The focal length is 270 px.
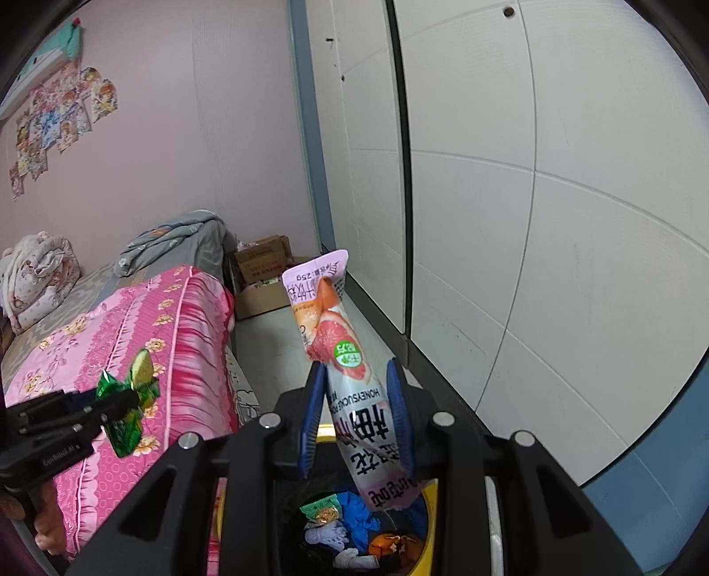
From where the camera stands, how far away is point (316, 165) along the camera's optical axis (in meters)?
1.401

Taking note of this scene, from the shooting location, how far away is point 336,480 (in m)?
0.406

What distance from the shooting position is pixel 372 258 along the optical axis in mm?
1076

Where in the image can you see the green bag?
(128, 433)

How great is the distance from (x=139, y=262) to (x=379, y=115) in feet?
3.878

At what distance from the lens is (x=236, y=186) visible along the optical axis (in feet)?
4.835

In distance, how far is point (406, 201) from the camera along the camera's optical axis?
0.706 m

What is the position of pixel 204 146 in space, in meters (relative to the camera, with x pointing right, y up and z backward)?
(-0.911, 0.937, -1.261)

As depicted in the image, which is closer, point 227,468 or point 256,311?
point 227,468

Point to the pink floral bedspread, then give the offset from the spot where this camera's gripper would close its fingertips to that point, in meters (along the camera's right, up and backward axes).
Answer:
(133, 328), offset (-0.547, -0.029, -0.375)

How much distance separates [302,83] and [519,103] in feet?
4.557

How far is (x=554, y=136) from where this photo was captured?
0.256 meters

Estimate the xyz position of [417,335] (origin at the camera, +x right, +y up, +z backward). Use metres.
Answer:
(0.210, -0.112, -0.893)

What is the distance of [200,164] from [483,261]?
1.631 m

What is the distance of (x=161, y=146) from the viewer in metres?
1.131

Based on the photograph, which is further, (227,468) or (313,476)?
(313,476)

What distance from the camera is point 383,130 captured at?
0.669 meters

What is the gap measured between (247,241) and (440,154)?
147.2cm

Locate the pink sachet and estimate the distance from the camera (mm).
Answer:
(350, 372), 108 mm

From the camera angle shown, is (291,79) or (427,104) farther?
(291,79)
